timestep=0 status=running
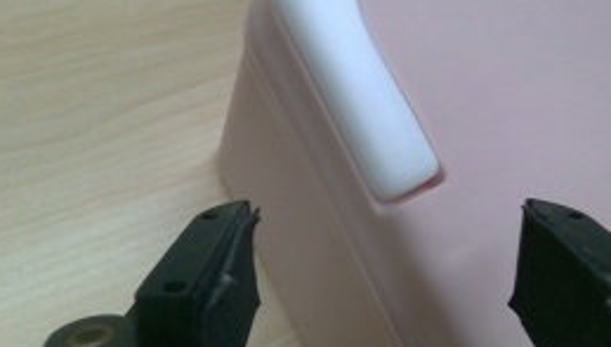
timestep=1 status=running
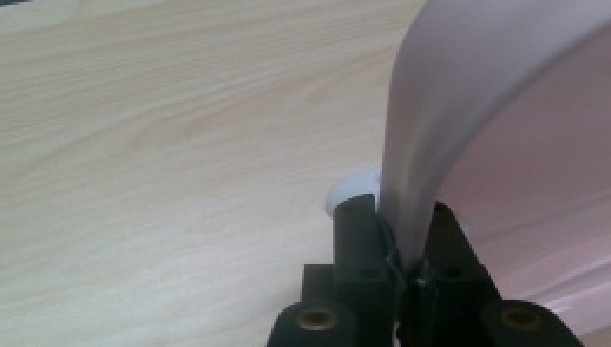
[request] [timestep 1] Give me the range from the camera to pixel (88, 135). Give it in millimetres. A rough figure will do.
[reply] 325
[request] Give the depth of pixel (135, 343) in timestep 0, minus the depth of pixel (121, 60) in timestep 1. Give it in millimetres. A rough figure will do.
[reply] -276
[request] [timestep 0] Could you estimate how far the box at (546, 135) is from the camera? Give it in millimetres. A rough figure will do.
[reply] 154
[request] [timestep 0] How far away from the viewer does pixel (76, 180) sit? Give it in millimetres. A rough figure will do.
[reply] 257
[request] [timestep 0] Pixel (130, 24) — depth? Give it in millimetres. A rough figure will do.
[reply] 292
